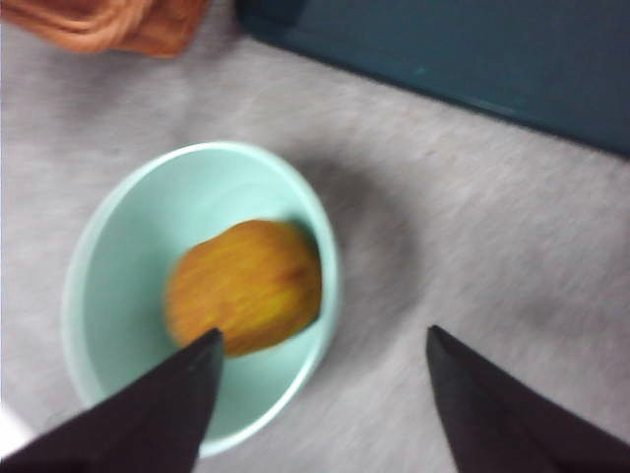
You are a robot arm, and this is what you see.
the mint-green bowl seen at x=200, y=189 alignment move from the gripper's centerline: left by 6.0 centimetres, then up by 1.5 centimetres
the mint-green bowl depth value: 21.3 centimetres
